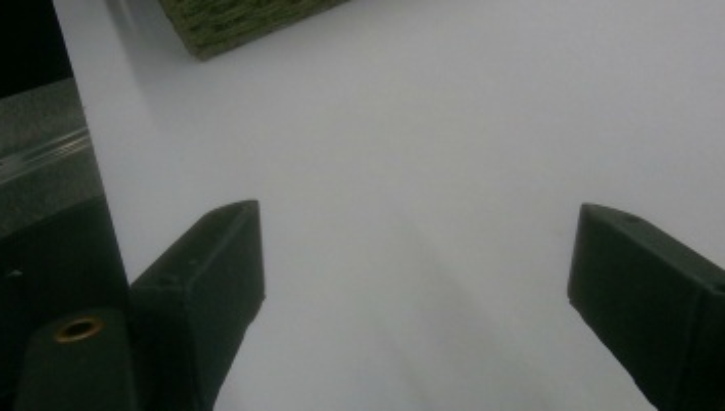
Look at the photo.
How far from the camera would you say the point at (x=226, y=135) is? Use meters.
Approximately 0.283 m
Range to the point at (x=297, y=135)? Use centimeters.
Approximately 27.6 cm
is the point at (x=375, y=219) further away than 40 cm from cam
No
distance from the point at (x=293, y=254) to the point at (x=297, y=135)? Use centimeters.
Approximately 8.4 cm
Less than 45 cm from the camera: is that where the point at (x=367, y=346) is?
Yes
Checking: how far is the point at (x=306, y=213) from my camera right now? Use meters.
Approximately 0.241 m
